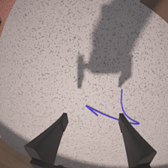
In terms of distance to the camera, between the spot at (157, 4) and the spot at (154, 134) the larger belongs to the spot at (154, 134).
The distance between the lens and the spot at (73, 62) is 197 mm.
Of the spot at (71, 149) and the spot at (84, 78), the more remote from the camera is the spot at (71, 149).
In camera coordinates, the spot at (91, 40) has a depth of 183 mm.
